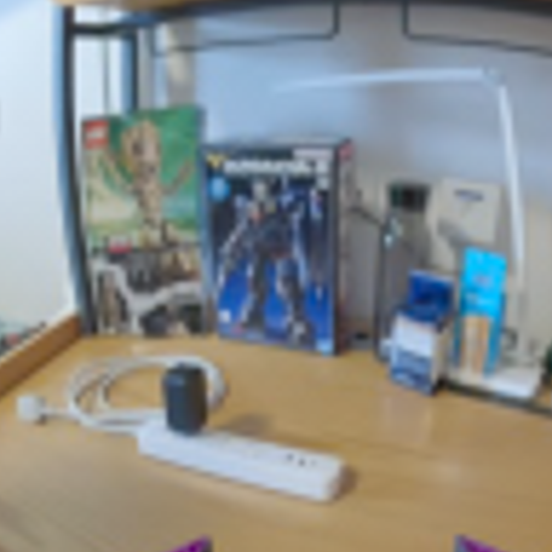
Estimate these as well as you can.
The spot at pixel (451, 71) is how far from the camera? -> 56.5 cm.
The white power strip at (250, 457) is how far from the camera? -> 48.0 cm.
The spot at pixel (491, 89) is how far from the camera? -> 67.1 cm.
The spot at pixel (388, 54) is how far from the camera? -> 71.6 cm.
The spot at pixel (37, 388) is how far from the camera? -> 67.0 cm.
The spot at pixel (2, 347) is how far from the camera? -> 109.7 cm.
